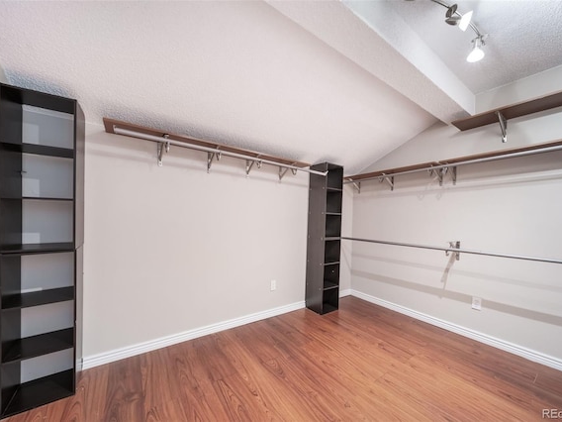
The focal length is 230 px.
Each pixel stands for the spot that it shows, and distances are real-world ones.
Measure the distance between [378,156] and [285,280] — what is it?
210cm

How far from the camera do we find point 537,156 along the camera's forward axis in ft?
6.30

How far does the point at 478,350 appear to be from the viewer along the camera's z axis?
6.80ft

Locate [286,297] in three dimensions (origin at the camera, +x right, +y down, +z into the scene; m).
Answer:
(0.08, 1.10, 2.91)

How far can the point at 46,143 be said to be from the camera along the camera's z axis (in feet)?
5.37

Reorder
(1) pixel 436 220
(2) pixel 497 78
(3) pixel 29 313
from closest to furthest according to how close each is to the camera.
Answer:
1. (3) pixel 29 313
2. (2) pixel 497 78
3. (1) pixel 436 220

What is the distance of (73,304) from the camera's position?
1570mm

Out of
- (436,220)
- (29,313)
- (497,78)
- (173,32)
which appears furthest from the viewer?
(436,220)

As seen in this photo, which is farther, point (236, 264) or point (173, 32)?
point (236, 264)

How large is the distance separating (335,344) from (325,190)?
1.66m

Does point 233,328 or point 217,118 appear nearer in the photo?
point 217,118

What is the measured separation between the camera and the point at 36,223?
1.62m

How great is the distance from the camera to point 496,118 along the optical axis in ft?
6.74

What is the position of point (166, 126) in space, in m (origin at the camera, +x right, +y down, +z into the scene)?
(-0.98, -0.73, 2.04)

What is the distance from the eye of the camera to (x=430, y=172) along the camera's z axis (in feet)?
8.64

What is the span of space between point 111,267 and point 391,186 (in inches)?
124

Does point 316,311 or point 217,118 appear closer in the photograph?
point 217,118

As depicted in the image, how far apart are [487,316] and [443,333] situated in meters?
0.45

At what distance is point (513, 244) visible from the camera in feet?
6.71

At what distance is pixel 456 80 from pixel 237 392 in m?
3.08

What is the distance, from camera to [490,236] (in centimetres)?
218

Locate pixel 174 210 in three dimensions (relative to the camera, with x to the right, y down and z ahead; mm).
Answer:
(-963, -3, 2147)

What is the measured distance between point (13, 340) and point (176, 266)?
3.34 ft
